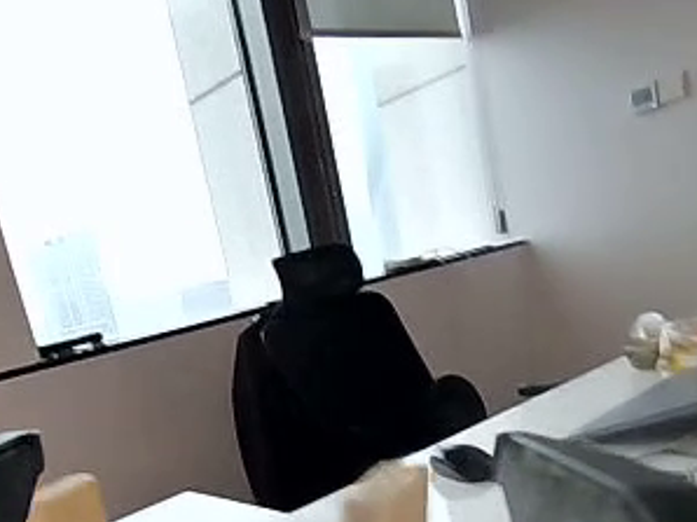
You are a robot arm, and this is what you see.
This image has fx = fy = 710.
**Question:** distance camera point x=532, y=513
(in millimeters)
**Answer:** 90 millimeters

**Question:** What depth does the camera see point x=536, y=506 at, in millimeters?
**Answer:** 89 millimeters

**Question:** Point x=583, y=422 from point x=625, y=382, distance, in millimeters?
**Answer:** 229 millimeters

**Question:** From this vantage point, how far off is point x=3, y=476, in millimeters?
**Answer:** 83 millimeters

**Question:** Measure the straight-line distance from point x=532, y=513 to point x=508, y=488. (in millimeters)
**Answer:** 8 millimeters

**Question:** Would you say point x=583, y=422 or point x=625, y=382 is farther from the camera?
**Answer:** point x=625, y=382

